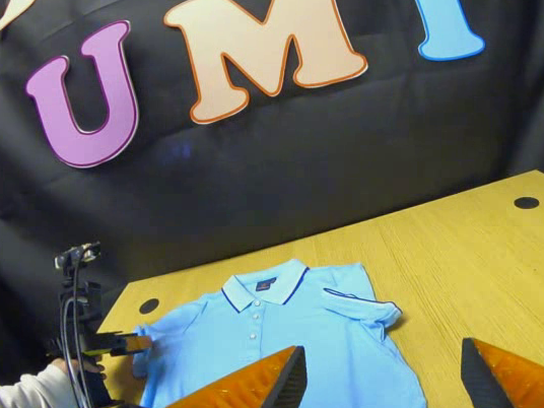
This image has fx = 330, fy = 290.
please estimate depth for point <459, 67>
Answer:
571 millimetres
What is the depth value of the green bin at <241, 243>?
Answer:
The camera can't see the green bin from here.
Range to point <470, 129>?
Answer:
616 millimetres
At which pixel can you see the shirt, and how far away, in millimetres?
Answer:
<336, 405>, 276 millimetres
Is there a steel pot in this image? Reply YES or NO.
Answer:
NO
